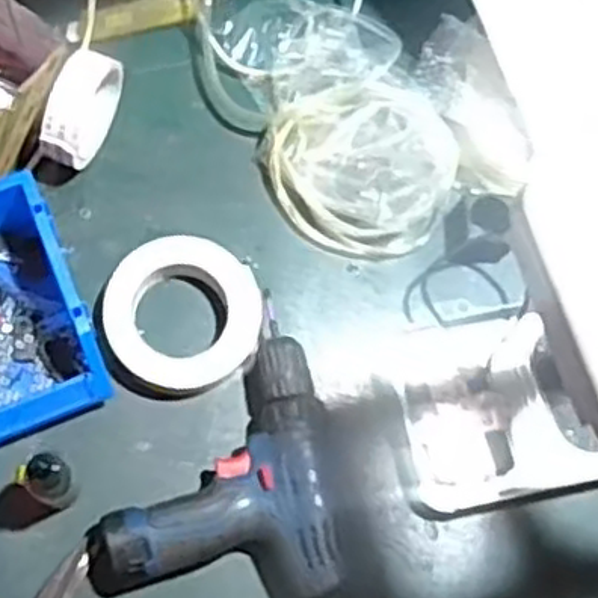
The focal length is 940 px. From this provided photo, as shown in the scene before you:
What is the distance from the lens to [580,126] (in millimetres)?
771

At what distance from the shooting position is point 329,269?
0.792 metres

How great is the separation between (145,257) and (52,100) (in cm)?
14.5

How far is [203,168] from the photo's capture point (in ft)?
2.620

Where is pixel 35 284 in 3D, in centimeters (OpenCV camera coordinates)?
(-21.6, -1.2, 75.2)

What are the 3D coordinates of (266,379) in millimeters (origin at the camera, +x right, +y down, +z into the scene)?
(-26, 60, 721)

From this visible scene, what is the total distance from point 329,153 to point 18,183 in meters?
0.260

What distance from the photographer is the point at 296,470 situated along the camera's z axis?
27.33 inches

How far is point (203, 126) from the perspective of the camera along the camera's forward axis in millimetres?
800

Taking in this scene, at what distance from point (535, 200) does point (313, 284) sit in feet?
0.607

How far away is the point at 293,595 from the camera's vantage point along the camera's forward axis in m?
0.683

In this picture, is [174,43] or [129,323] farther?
[174,43]

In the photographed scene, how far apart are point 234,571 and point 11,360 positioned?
0.778ft

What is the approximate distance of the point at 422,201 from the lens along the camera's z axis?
2.589ft

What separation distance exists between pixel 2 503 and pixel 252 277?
262mm

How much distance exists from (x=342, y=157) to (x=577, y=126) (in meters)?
0.184

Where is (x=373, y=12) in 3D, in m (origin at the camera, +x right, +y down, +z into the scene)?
(0.067, -0.264, 0.872)

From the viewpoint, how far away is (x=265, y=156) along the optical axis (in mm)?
814

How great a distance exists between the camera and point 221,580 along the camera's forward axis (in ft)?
2.390
